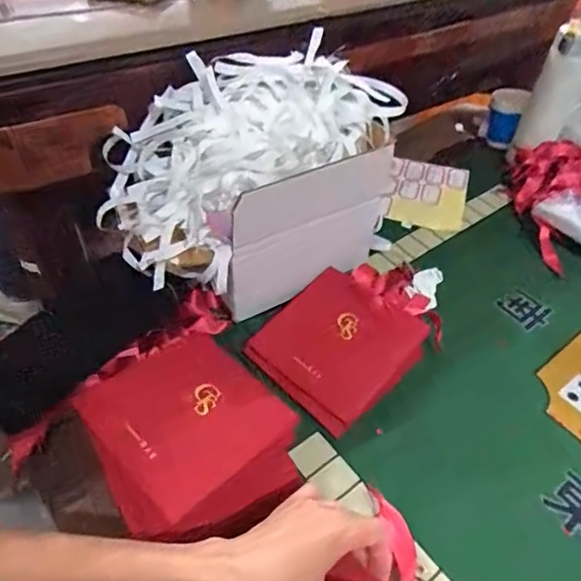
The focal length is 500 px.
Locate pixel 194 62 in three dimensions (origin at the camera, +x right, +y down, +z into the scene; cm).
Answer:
(-9.4, -22.2, 48.4)

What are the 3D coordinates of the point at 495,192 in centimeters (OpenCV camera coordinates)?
(31.3, -15.0, 75.7)

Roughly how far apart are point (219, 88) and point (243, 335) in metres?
0.256

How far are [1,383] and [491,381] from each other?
1010 millimetres

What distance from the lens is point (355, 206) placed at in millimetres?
536

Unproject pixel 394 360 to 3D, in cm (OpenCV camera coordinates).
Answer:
(10.6, 7.1, 50.6)

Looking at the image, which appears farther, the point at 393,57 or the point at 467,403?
the point at 393,57

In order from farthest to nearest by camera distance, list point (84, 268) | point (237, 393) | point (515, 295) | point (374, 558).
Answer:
point (84, 268) → point (515, 295) → point (237, 393) → point (374, 558)

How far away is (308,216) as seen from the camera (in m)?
0.514

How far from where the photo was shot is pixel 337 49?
58.0cm

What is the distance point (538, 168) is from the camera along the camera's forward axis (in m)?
0.720

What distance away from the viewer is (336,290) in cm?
56.0

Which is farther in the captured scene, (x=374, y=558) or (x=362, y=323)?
(x=362, y=323)

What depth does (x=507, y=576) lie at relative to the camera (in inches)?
20.29

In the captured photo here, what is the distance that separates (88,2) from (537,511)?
2.296 ft

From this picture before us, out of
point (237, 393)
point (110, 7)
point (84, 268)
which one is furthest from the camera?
point (84, 268)

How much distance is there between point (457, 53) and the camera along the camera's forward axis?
753 millimetres

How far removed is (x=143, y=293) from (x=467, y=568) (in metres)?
0.854

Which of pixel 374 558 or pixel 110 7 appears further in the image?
pixel 110 7

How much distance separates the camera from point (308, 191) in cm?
48.7

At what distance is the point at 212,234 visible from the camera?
47.4 cm

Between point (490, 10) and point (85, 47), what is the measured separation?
0.564m

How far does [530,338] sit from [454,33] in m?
0.439
